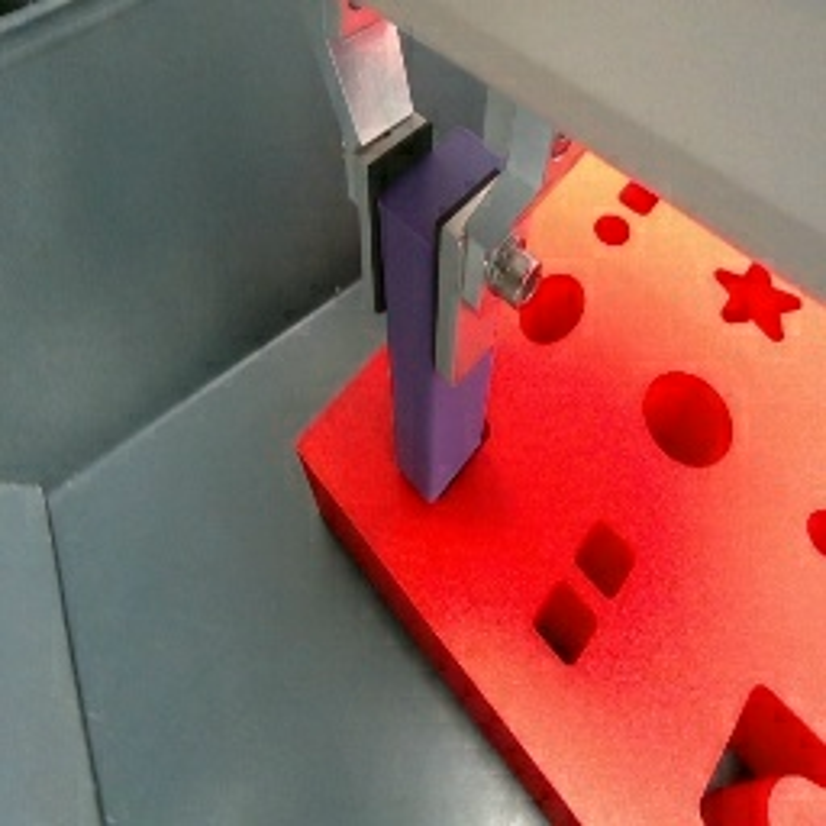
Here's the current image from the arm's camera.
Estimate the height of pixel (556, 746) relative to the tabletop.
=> approx. 0.050 m
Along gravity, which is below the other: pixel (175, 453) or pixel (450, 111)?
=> pixel (175, 453)
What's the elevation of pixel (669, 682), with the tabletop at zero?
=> approx. 0.050 m
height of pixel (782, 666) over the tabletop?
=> approx. 0.050 m
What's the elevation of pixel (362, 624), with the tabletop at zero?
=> approx. 0.000 m
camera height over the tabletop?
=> approx. 0.234 m
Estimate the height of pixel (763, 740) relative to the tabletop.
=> approx. 0.027 m
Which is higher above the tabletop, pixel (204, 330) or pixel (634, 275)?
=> pixel (634, 275)
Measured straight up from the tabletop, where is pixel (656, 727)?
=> approx. 0.050 m
